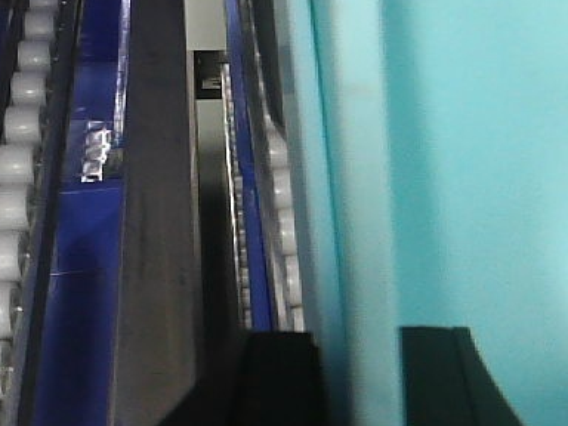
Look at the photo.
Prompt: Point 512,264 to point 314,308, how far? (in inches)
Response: Roughly 4 inches.

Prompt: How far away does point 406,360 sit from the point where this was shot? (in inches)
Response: Maybe 4 inches.

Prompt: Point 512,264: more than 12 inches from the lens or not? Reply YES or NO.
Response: NO

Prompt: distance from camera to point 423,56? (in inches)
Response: Close to 8 inches.

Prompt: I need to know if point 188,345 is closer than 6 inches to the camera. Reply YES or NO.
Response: NO

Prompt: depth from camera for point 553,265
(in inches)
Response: Roughly 8 inches from the viewpoint.

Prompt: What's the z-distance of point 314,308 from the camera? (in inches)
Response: 4 inches from the camera.

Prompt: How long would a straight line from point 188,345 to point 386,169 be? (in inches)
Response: Straight line: 11 inches.

